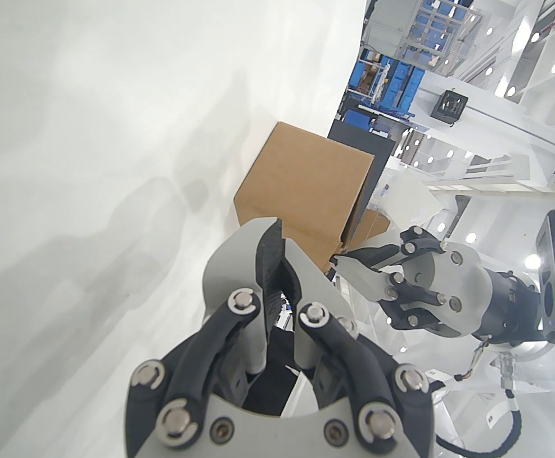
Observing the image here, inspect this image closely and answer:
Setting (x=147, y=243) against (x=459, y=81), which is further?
(x=459, y=81)

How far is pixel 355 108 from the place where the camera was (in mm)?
7069

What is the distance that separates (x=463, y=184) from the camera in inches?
275.05

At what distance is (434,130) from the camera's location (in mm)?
6993

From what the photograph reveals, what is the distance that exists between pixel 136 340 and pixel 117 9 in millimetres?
136

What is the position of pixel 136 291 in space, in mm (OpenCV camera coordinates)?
(-63, 28, 118)

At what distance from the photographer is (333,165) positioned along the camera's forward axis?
20.5cm

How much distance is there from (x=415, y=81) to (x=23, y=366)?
27.539ft

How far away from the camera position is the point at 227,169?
16.5 cm

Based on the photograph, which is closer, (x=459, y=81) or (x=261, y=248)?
(x=261, y=248)

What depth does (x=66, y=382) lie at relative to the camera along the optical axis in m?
0.092

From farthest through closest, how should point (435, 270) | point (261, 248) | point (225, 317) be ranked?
point (435, 270) → point (261, 248) → point (225, 317)

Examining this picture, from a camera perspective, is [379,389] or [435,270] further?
[435,270]

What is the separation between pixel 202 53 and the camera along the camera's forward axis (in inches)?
3.97

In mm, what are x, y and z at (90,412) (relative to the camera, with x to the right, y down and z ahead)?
(-87, 84, 114)

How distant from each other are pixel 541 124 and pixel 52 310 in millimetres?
8933

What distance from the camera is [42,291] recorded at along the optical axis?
71 millimetres

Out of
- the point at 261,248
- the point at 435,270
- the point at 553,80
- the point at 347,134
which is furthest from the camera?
the point at 553,80

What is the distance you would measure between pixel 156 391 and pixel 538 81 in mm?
9192

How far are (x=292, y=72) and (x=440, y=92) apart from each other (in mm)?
8515

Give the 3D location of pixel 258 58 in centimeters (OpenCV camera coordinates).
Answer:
(-1.0, -9.2, 14.7)

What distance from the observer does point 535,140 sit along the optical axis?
241.37 inches

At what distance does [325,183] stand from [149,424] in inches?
6.81
